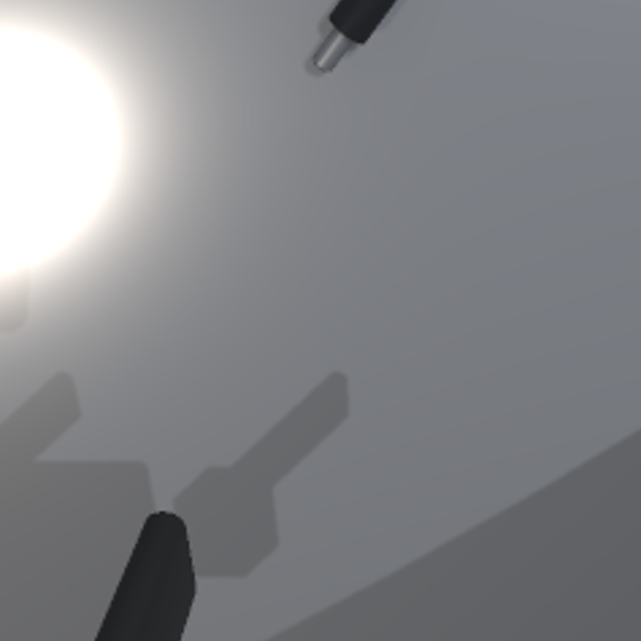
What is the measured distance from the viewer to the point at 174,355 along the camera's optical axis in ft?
0.85

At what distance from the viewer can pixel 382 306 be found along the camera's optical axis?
0.793ft

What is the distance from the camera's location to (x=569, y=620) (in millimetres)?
298

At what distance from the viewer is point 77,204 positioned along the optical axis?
23.8 centimetres

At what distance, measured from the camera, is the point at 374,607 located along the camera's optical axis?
30.5 cm

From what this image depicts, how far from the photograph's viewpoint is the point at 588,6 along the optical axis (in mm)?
191

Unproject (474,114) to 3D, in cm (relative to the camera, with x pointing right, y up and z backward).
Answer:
(3.8, 5.1, -20.9)

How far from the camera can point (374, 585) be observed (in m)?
0.30

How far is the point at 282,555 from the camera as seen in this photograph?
297mm

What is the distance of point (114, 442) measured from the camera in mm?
279
